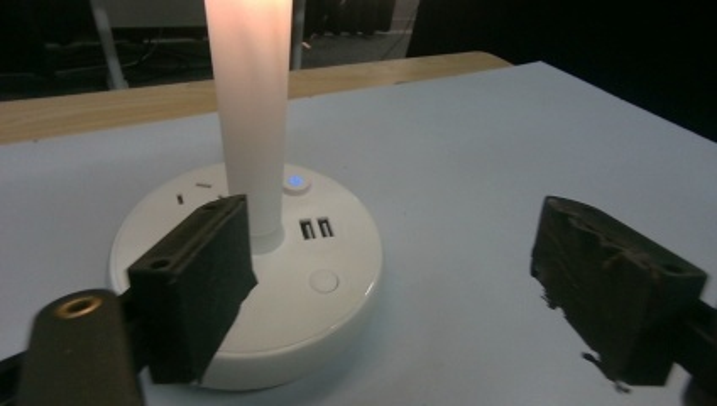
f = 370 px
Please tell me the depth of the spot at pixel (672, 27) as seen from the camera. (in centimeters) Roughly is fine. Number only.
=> 67
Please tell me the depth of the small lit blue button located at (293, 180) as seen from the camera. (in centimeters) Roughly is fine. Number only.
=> 19
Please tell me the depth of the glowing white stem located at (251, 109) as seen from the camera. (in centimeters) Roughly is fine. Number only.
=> 11
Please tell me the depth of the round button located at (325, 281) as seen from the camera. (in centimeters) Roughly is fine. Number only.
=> 15
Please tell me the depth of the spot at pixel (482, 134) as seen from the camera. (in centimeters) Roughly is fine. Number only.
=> 33
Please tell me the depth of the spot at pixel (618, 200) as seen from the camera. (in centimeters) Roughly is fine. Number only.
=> 29
